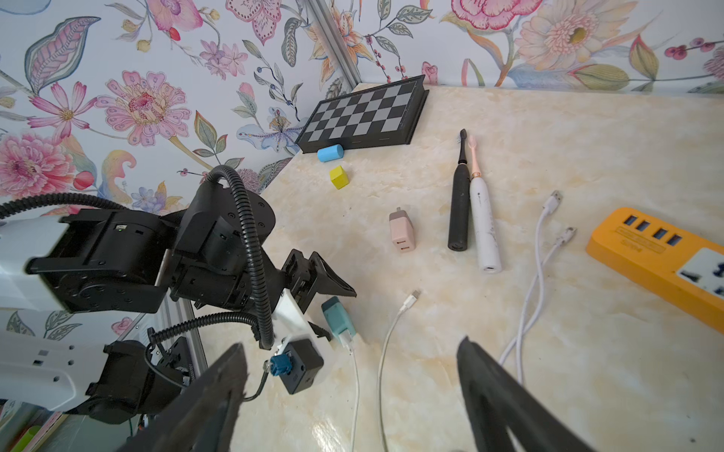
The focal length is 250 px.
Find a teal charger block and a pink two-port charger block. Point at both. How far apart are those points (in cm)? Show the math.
Teal charger block: at (337, 319), depth ~ 33.3 cm
Pink two-port charger block: at (403, 235), depth ~ 35.7 cm
Gap in the image plane ~ 13.7 cm
Depth gap = 35.7 - 33.3 = 2.4 cm
Total distance = sqrt(gap in the image plane**2 + depth gap**2) = sqrt(13.7**2 + 2.4**2) = 13.9 cm
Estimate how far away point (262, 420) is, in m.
0.354
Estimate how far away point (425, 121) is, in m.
0.526
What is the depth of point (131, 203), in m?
0.582
